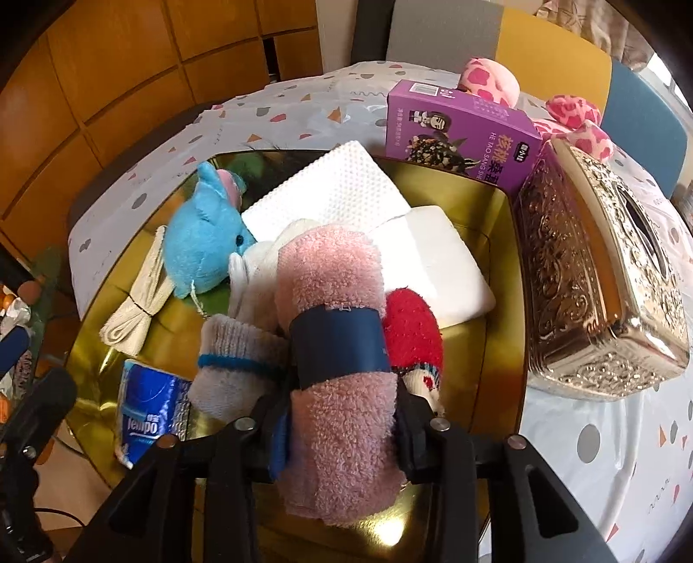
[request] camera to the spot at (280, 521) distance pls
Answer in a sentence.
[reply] The spot at (280, 521) lies at roughly 0.114m from the camera.
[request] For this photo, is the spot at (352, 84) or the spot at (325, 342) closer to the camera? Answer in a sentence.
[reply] For the spot at (352, 84) versus the spot at (325, 342), closer to the camera is the spot at (325, 342).
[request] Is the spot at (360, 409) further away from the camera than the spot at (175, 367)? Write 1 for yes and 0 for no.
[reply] 0
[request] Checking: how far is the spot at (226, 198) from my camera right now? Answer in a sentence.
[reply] Measured from the camera, the spot at (226, 198) is 0.155m away.
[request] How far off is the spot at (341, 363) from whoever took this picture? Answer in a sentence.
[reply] From the lens, the spot at (341, 363) is about 0.090m away.
